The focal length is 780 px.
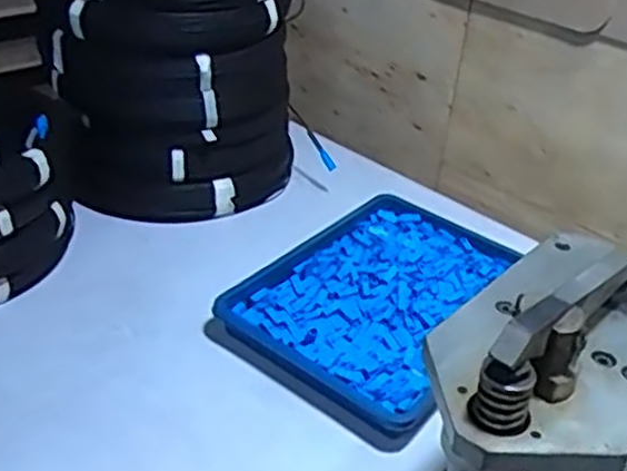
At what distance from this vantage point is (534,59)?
100.9 centimetres

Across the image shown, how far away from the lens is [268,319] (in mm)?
808

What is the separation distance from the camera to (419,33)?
112.3 cm

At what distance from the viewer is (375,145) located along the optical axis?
1285mm

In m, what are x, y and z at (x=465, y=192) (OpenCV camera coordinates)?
(0.235, -0.067, 1.188)

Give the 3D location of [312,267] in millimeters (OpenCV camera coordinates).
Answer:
(1, 35, 871)

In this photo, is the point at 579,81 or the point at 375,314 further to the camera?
the point at 579,81

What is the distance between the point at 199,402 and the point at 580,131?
60.6cm

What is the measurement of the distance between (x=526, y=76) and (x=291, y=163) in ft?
1.109

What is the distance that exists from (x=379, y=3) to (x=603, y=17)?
385mm

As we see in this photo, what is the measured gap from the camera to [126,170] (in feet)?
3.020

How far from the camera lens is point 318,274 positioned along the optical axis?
866 mm

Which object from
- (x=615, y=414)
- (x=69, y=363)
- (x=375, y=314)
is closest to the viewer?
(x=615, y=414)

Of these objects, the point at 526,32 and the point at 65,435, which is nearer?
the point at 65,435

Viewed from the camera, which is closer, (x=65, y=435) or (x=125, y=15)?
(x=65, y=435)

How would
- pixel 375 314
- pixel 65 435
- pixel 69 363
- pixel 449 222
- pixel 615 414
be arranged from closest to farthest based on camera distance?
pixel 615 414 → pixel 65 435 → pixel 69 363 → pixel 375 314 → pixel 449 222

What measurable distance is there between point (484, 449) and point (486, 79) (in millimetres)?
747

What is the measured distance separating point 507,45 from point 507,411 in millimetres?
711

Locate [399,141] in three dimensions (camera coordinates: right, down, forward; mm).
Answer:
(142, -153, 1259)

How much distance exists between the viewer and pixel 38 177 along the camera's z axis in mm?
754

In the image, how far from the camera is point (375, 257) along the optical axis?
2.924ft

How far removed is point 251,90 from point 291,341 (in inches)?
12.04

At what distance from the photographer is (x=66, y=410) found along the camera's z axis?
70.4 centimetres
